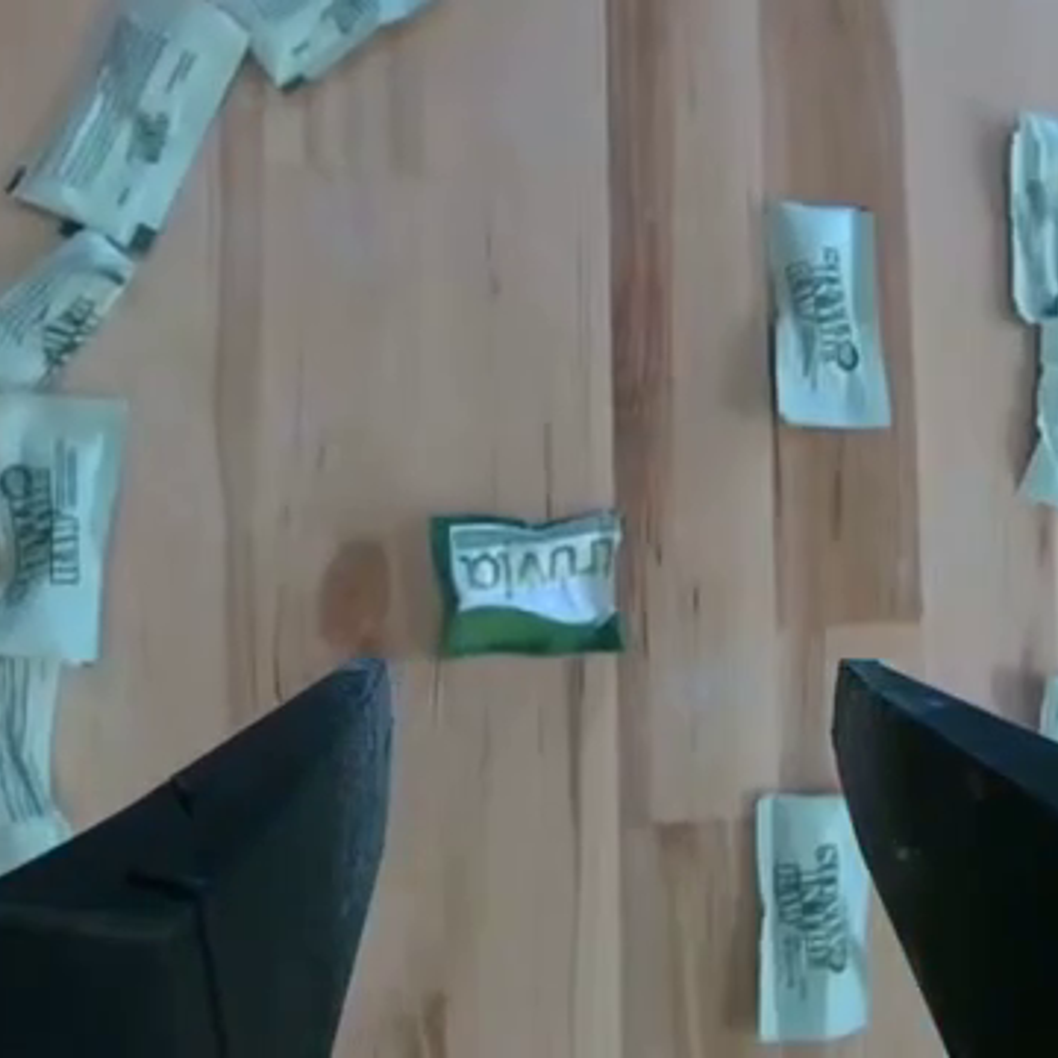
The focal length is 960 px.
Q: If I want to set a napkin beside the green packet at column 530, row 574 on the side facing the pale green-and-white packet at column 830, row 354, which side of the green packet at column 530, row 574 is that in the image, right or left?
A: Right.
Q: A tight bounding box around the green packet at column 530, row 574 must grow to also include the pale green-and-white packet at column 830, row 354. Which side edge has to be pushed outward, the left or right one?
A: Right.
